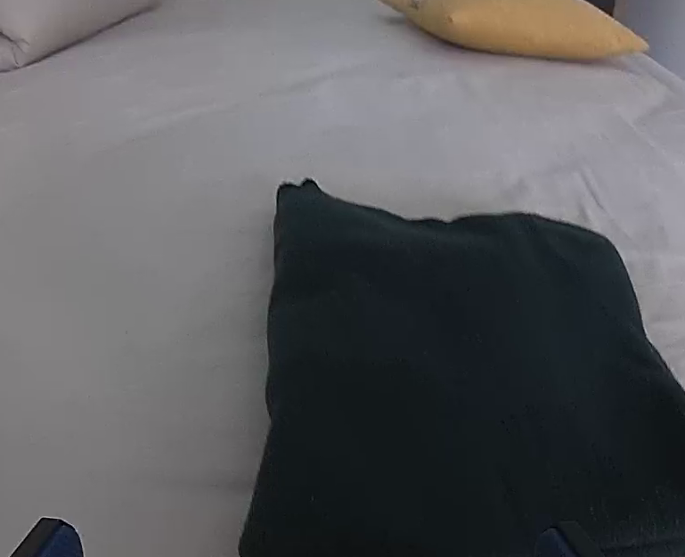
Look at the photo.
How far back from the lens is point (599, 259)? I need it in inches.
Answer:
12.6
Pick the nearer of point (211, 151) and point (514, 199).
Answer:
point (514, 199)
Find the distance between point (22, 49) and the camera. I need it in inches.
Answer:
37.4
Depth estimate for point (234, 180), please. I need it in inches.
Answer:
18.2
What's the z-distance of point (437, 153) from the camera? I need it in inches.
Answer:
19.2
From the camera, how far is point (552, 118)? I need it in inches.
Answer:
22.3
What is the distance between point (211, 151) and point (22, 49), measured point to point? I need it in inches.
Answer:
30.8
